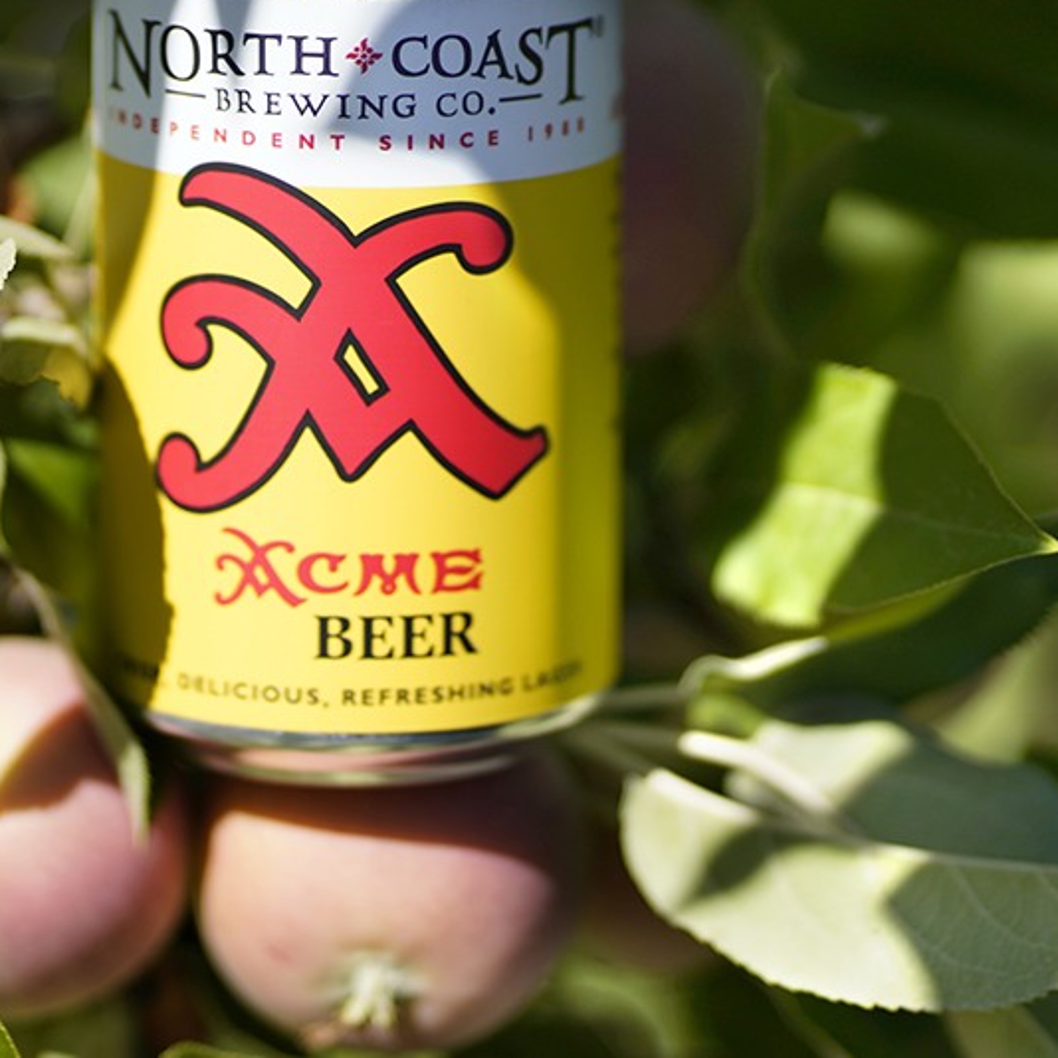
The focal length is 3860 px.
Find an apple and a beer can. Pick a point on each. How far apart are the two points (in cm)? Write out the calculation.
Apple: pixel (393, 904), depth: about 49.7 cm
Beer can: pixel (355, 266), depth: about 46.3 cm
Difference across the image: about 8.1 cm
Depth difference = 49.7 - 46.3 = 3.4 cm
Straight-line distance = sqrt(difference across the image^2 + depth difference^2) = sqrt(8.1^2 + 3.4^2) = 8.8 cm
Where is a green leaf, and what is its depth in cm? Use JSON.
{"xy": [878, 904], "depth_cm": 48.6}
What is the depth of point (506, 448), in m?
0.47
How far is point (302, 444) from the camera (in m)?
0.47
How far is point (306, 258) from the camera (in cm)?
46.3
